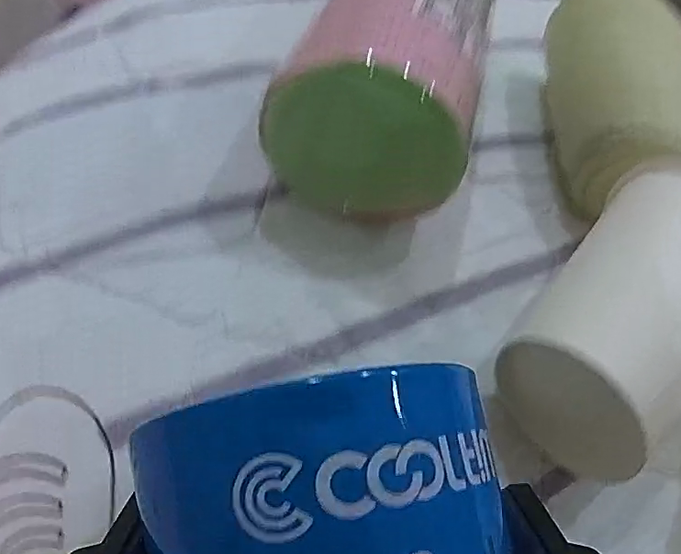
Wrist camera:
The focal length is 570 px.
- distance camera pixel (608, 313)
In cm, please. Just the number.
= 13.2
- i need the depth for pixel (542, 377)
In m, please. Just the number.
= 0.142
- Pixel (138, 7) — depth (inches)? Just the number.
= 9.8
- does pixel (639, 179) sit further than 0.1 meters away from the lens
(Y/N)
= Y
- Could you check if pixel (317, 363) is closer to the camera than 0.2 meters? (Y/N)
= Y
